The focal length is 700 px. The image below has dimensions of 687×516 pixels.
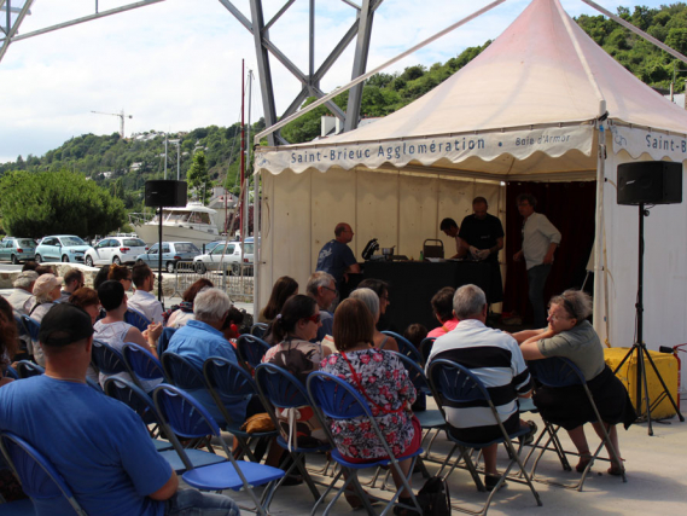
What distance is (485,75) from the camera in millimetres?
8384

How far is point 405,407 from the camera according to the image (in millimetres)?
3424

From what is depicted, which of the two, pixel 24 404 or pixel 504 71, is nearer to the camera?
pixel 24 404

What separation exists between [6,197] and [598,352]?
159 ft

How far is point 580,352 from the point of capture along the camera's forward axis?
4118 millimetres

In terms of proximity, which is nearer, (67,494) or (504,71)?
(67,494)

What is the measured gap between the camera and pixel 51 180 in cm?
4723

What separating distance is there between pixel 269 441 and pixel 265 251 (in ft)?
17.0

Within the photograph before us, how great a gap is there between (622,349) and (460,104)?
3.37 meters

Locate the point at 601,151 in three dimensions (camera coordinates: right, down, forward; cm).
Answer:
(223, -92, 607)

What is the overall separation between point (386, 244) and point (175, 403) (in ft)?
25.2

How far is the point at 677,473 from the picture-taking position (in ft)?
14.5

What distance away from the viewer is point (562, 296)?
13.9 ft

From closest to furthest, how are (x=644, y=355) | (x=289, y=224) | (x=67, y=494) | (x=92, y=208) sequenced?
1. (x=67, y=494)
2. (x=644, y=355)
3. (x=289, y=224)
4. (x=92, y=208)

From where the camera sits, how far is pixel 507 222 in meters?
11.6

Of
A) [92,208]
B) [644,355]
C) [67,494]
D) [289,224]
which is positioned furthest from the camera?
[92,208]

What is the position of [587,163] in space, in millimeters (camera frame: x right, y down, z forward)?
(3513, -1356, 10112)

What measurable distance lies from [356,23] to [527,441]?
24.4 ft

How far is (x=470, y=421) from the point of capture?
3.70 m

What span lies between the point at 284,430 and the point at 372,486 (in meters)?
0.74

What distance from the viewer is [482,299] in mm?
3891

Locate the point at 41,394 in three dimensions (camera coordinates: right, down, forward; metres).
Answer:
(-0.96, 0.43, 2.22)

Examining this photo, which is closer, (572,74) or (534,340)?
(534,340)
